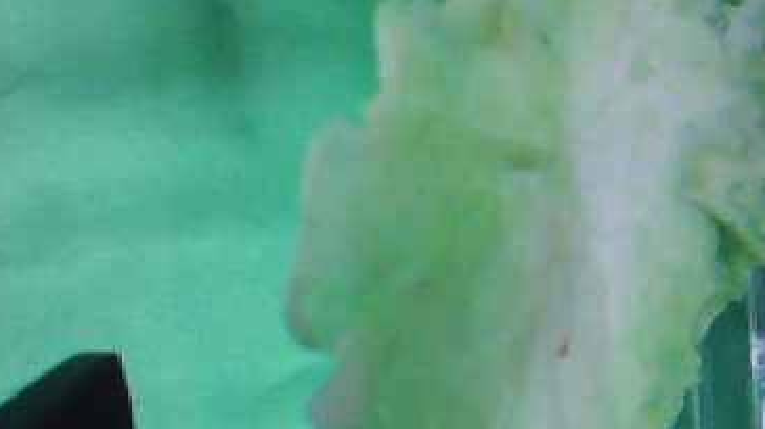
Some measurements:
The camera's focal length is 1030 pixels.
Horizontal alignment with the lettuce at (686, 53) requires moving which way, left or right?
Right

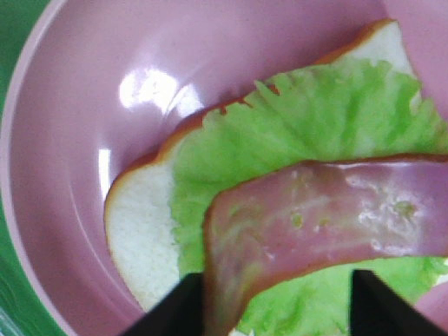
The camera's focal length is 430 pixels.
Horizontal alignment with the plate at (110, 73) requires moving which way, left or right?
Left

